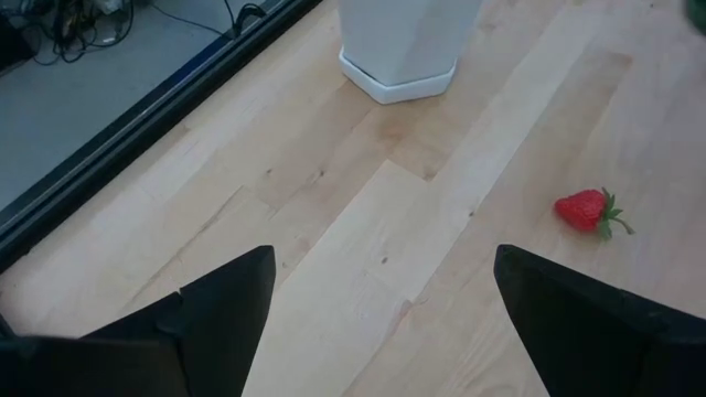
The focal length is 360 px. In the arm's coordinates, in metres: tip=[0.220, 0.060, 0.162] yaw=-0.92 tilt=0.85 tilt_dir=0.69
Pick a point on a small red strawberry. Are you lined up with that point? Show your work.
Small red strawberry: pixel (585, 208)
Going straight down, the gripper lands at: (379, 340)
Offset right in the image ≈ 0.165 m
Offset up in the image ≈ 0.093 m
Image right, in the arm's axes = (cos(yaw), sin(yaw)) = (cos(-0.92), sin(-0.92)) = (0.606, -0.796)
Image up, in the arm's axes = (-sin(yaw), cos(yaw)) = (0.796, 0.606)
Move = offset right · image right + offset up · image up = 0.165 · (0.606, -0.796) + 0.093 · (0.796, 0.606) = (0.174, -0.075) m
Goal = tip + move = (0.220, 0.060) + (0.174, -0.075) = (0.394, -0.015) m
Length of the move = √(0.174² + (-0.075)²) = 0.189 m
Lined up (within 0.02 m)? 0.189 ≥ 0.02, so no
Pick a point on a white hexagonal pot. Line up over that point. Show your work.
White hexagonal pot: pixel (405, 34)
Going straight down, the gripper lands at: (379, 340)
Offset right in the image ≈ 0.027 m
Offset up in the image ≈ 0.225 m
Image right, in the arm's axes = (cos(yaw), sin(yaw)) = (cos(-0.92), sin(-0.92)) = (0.606, -0.796)
Image up, in the arm's axes = (-sin(yaw), cos(yaw)) = (0.796, 0.606)
Move = offset right · image right + offset up · image up = 0.027 · (0.606, -0.796) + 0.225 · (0.796, 0.606) = (0.195, 0.115) m
Goal = tip + move = (0.220, 0.060) + (0.195, 0.115) = (0.415, 0.175) m
Length of the move = √(0.195² + 0.115²) = 0.226 m
Lined up before the move (within 0.02 m)? 0.226 ≥ 0.02, so no
